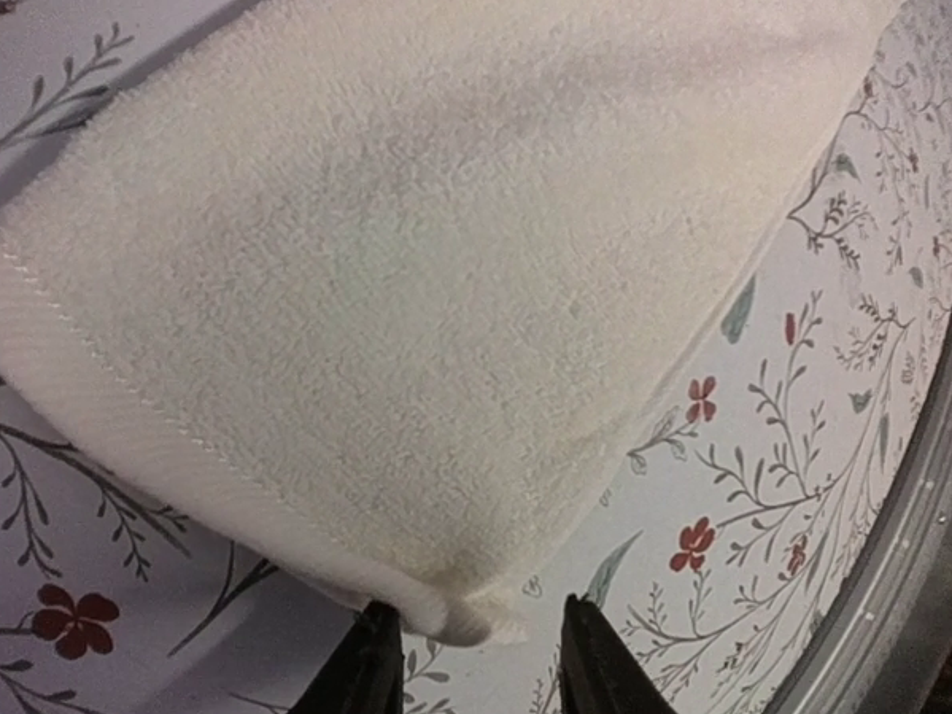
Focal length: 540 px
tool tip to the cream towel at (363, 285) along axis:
3.2 centimeters
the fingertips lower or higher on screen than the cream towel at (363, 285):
Lower
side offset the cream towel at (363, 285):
Left 2.2 centimeters
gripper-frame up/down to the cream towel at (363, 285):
Up 5.5 centimeters
